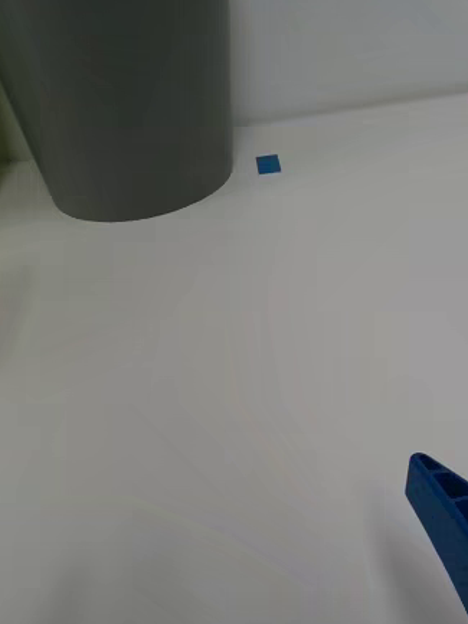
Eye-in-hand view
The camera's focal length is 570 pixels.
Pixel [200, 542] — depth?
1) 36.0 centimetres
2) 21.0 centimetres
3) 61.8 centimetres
2
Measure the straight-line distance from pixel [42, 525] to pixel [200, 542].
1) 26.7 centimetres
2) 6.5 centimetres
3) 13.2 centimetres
2
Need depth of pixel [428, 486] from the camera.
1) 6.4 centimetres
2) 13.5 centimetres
2
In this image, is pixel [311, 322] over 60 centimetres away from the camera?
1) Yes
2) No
2
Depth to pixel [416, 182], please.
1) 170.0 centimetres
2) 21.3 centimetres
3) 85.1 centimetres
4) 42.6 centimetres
4
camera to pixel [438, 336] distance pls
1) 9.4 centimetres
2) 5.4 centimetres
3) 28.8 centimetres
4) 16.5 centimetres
3
